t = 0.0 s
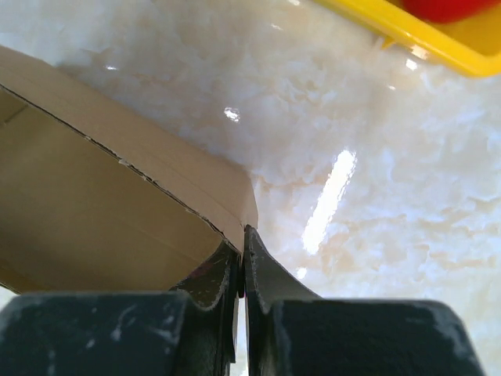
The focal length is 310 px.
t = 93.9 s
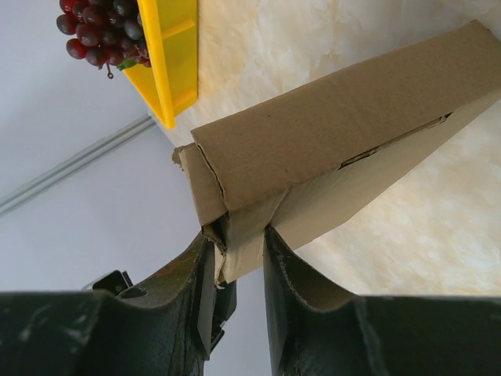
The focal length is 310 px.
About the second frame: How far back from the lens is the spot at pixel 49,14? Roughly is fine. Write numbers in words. fifty-one centimetres
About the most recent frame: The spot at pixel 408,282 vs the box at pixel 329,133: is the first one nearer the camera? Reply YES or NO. NO
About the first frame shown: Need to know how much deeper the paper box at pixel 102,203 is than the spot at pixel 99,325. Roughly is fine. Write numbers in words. twenty-one centimetres
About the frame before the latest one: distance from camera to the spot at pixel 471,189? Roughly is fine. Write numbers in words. twenty-six centimetres
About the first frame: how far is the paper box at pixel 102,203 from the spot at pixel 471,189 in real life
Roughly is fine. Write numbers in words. thirty-one centimetres
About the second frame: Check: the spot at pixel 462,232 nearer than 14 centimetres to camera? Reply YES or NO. NO
